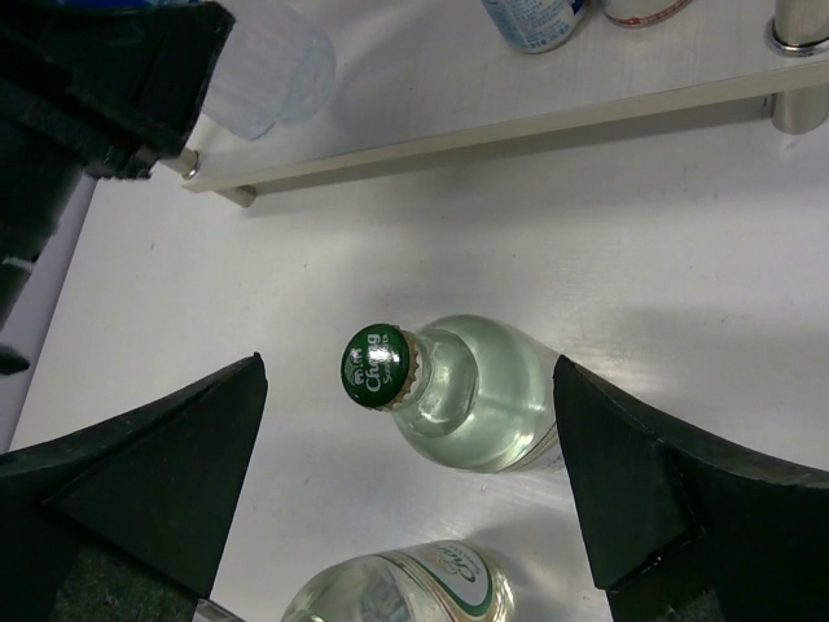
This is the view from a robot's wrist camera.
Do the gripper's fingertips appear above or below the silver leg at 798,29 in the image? Below
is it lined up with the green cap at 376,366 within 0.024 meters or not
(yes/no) Yes
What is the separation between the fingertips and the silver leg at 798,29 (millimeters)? 215 millimeters
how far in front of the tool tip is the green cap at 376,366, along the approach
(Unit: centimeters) 0.5 centimeters
